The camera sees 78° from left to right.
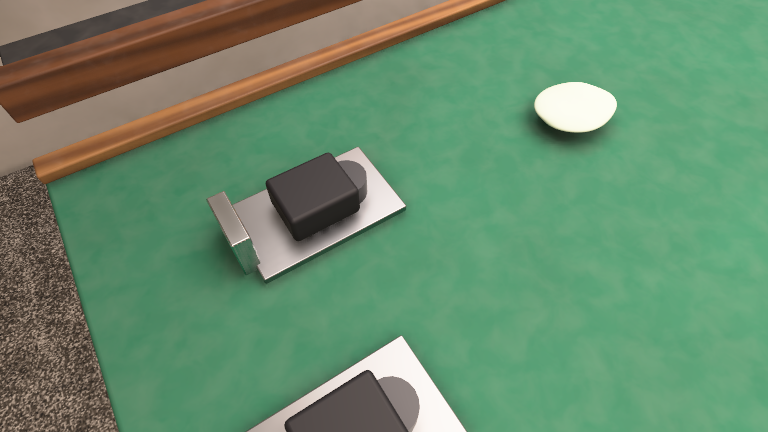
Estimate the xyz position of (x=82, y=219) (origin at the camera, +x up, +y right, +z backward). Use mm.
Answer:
(-6, -506, -800)

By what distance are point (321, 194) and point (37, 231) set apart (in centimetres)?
150.7

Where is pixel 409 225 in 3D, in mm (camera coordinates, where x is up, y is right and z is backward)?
(-16, 42, -793)

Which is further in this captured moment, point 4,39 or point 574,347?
point 4,39

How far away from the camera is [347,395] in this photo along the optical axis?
0.568 meters

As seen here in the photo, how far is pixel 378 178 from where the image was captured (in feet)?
2.722

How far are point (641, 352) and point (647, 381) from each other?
4.0 centimetres

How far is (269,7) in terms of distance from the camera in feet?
3.195

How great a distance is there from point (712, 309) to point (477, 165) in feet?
1.388

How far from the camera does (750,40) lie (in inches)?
42.12

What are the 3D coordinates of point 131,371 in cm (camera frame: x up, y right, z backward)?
(-21.5, -34.8, -65.8)

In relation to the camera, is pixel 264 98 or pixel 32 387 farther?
pixel 32 387

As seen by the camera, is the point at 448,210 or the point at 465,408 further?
the point at 448,210

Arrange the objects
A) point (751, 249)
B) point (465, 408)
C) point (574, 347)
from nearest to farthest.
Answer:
1. point (465, 408)
2. point (574, 347)
3. point (751, 249)

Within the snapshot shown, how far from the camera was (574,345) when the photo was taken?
2.224ft

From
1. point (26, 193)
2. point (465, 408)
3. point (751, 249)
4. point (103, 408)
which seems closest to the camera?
point (465, 408)

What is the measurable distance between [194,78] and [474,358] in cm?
179.8

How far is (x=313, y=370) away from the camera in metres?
0.659

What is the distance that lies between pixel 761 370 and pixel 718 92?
0.585 meters

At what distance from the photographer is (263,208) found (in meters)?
0.794

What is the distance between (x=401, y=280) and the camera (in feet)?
2.414

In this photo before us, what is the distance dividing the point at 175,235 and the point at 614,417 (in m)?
0.702

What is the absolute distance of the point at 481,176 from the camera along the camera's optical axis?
85.1cm
